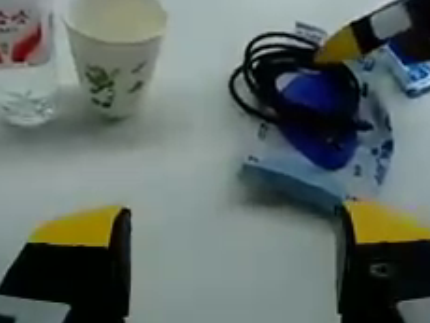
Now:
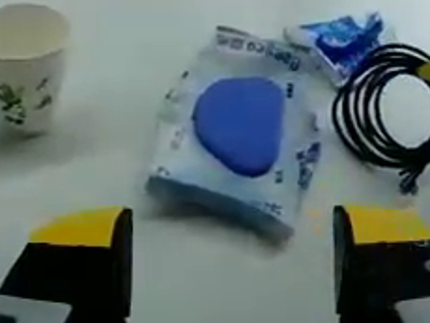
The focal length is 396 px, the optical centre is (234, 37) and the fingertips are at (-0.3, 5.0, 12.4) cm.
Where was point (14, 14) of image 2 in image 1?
out of view
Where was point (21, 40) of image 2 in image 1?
[119, 23]
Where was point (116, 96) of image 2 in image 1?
[202, 85]
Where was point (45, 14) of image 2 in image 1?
out of view
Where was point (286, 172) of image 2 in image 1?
[364, 167]
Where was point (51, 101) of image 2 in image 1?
[142, 86]
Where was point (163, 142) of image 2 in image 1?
[251, 132]
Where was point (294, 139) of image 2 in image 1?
[369, 135]
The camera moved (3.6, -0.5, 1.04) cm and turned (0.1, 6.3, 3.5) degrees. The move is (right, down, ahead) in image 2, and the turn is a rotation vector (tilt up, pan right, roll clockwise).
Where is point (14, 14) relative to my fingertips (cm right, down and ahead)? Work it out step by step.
Match in image 1: out of view, so can't triangulate
Estimated depth ≈ 25.5 cm
Right of the camera ≈ -16.0 cm
Down from the camera ≈ -1.7 cm
Offset = (right, down, depth) - fingertips = (-16.0, -1.7, 25.5) - (-0.3, 5.0, 12.4) = (-15.7, -6.7, 13.1) cm
Is that point where the fingertips would close? no
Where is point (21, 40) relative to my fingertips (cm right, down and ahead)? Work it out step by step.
Match in image 1: (119, 23)
Lens distortion: too large to triangulate
Estimated depth ≈ 25.9 cm
Right of the camera ≈ -15.5 cm
Down from the camera ≈ 0.2 cm
Offset = (right, down, depth) - fingertips = (-15.5, 0.2, 25.9) - (-0.3, 5.0, 12.4) = (-15.2, -4.8, 13.5) cm
Is that point where the fingertips would close? no
